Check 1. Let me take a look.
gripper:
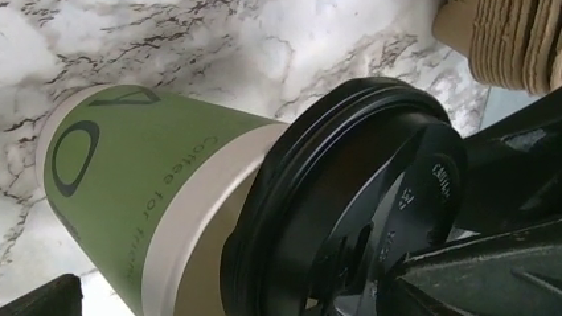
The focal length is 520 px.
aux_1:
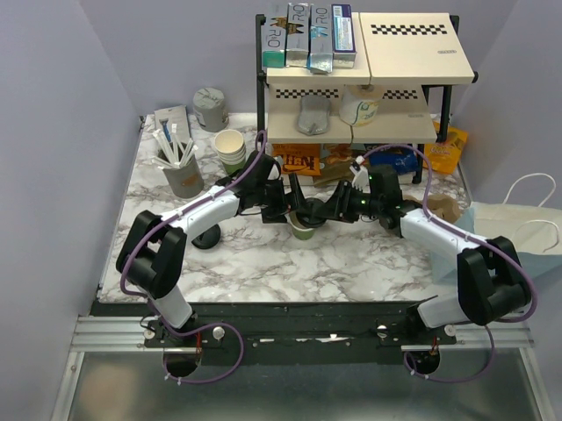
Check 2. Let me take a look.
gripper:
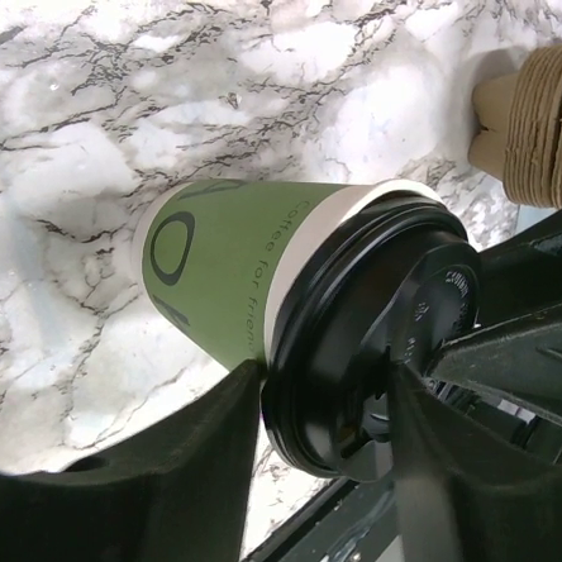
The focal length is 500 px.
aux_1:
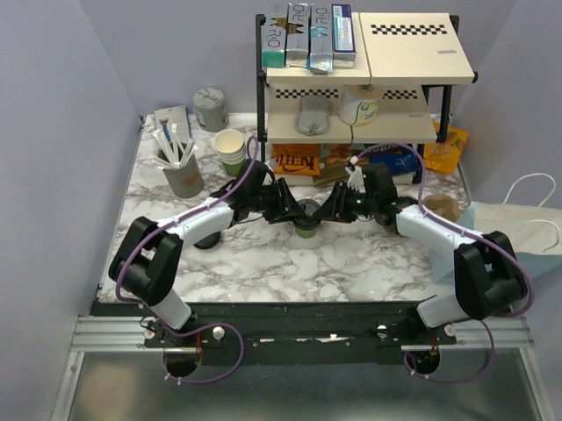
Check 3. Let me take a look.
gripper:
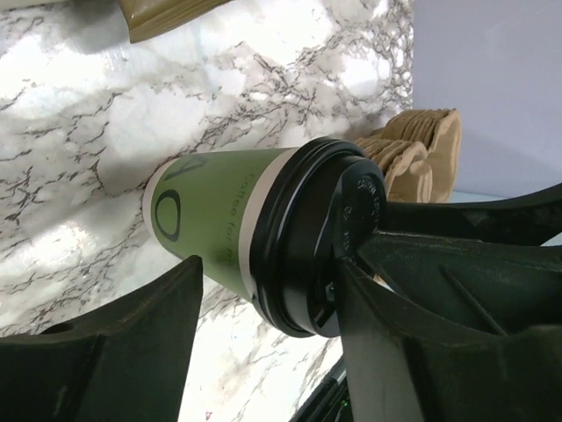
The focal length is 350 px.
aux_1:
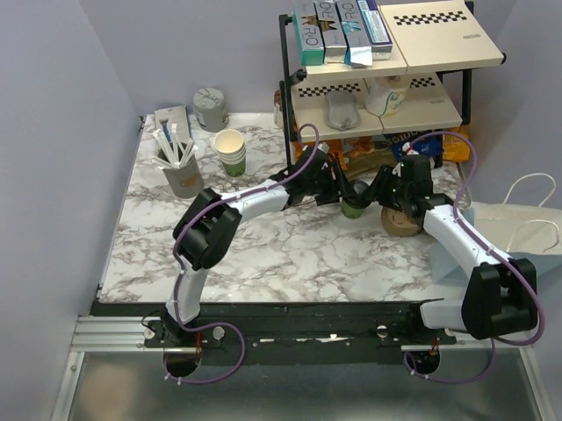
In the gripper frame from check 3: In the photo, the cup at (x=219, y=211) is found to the left of the gripper.
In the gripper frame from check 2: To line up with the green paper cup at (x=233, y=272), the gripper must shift left.
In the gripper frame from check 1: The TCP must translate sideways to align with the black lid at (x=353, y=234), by 0.032 m right.
